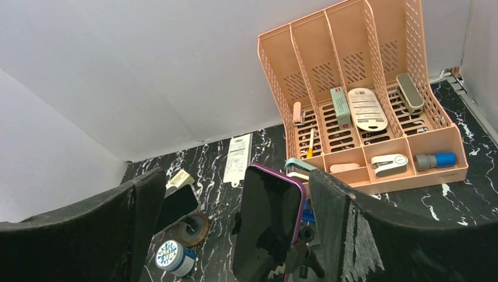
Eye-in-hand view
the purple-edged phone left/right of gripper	Right.
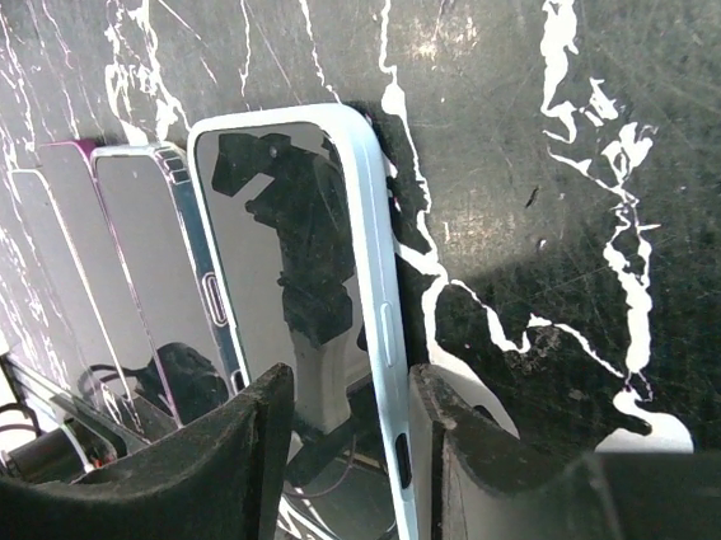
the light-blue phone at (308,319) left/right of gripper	Left.
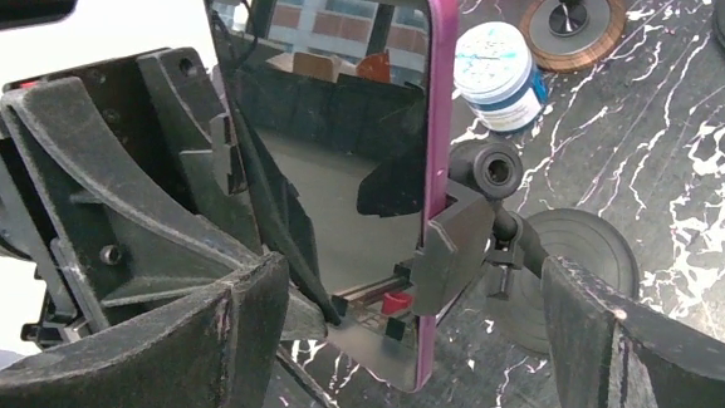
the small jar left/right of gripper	Right.
